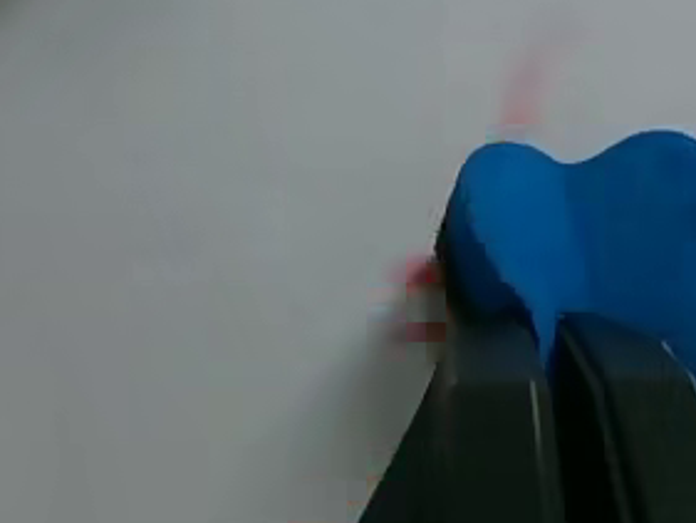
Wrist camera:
Q1. In this image, is the spot at 622,405 over 0.1 metres away from the camera?
A: Yes B: No
A1. B

Q2. Tell me how far into the scene the spot at 330,365 sits, measured from the camera.
A: 0.128 metres B: 0.066 metres
A2. A

Q3. Distance of the spot at 635,355 from the lens?
A: 0.035 metres B: 0.008 metres C: 0.076 metres D: 0.016 metres
A3. C

Q4. Is the spot at 338,380 at less than 0.21 metres from the camera?
A: No B: Yes
A4. B

Q5. the depth at the spot at 613,425?
A: 0.011 metres B: 0.037 metres C: 0.069 metres D: 0.020 metres
A5. C

Q6. At what distance from the camera does the spot at 439,385 appear?
A: 0.128 metres B: 0.075 metres
A6. B

Q7. Please verify whether the lens is less than 0.1 metres from the spot at 674,501.
A: Yes B: No
A7. A

